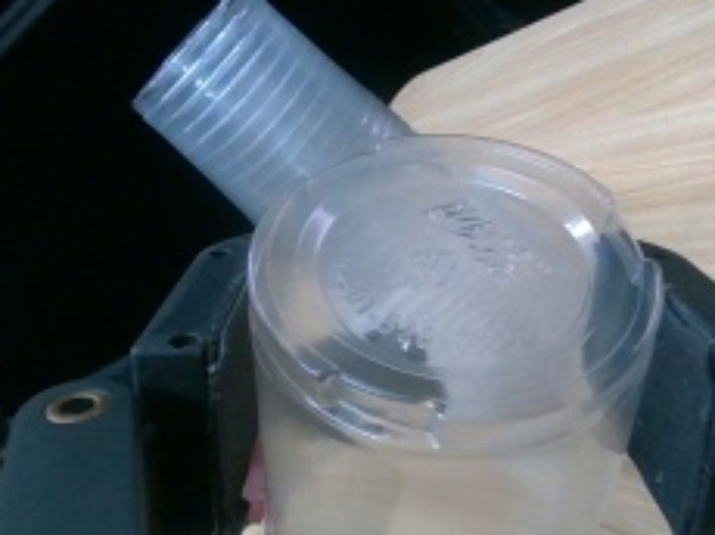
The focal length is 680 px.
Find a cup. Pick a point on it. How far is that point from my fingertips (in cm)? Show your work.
Where the fingertips would meet: at (419, 297), depth ≈ 11.2 cm
Cup: at (455, 281), depth ≈ 8.9 cm
Forward = object depth - fingertip depth = 8.9 - 11.2 = -2.3 cm
Right of the fingertips ≈ 0.3 cm
Down from the fingertips ≈ -0.3 cm
Total distance = √(forward² + right² + down²) = √((-2.3)² + 0.3² + (-0.3)²) = 2.3 cm
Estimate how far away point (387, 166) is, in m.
0.111
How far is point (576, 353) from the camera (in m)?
0.081
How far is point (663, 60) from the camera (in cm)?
35.8
